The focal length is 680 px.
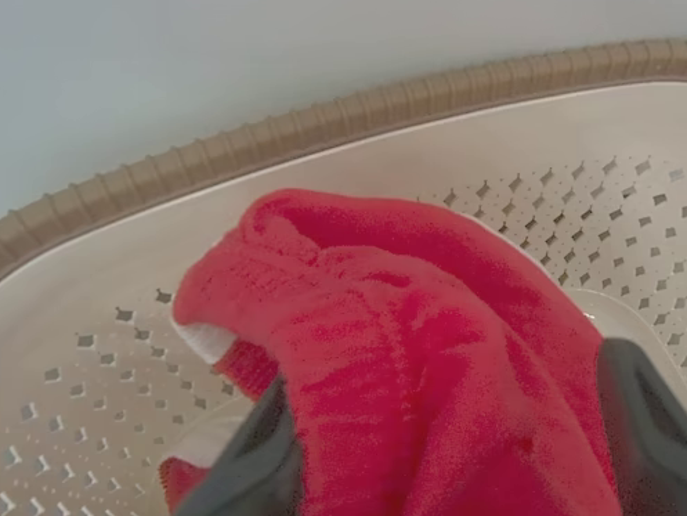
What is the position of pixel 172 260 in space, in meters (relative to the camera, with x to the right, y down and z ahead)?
(-0.047, 0.001, 0.202)

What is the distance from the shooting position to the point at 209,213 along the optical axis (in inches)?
7.72

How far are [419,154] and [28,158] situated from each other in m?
0.111

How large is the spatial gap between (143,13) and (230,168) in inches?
1.69

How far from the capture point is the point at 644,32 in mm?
200

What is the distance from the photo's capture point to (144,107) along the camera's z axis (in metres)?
0.201

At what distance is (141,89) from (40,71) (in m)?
0.024

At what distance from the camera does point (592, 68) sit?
20.0 cm

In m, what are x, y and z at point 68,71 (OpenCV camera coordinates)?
(-0.067, -0.046, 0.184)

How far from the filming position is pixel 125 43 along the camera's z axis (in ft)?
0.587

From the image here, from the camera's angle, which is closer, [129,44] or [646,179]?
[129,44]

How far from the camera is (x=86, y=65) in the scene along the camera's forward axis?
0.183m

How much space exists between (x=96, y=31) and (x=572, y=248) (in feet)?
0.621

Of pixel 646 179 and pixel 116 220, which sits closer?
pixel 116 220

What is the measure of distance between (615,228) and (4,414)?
0.708 feet

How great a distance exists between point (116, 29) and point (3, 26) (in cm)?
2.3

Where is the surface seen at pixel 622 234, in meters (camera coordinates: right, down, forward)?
(0.114, -0.010, 0.263)

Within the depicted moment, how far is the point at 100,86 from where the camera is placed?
0.624ft

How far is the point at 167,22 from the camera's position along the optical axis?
0.175 metres

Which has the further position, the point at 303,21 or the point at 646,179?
the point at 646,179

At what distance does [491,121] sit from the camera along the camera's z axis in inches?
8.05
